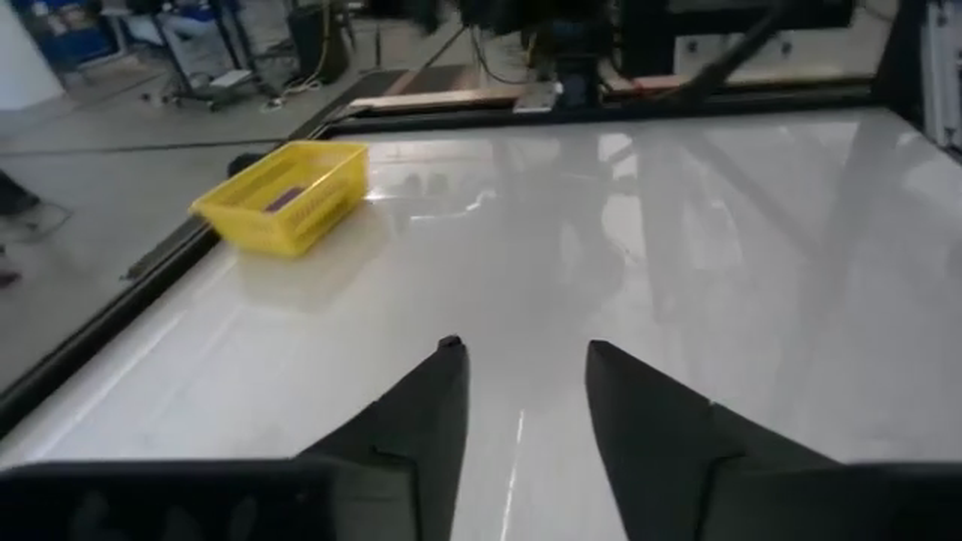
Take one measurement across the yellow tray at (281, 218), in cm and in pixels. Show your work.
Actual size ≈ 16.3 cm
Opposite edges: (228, 239), (366, 154)
Apparent size = √((366 − 228)² + (239 − 154)²) = 162 px
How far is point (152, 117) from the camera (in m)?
4.03
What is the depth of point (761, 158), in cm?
50.1
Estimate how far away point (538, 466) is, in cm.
26.5
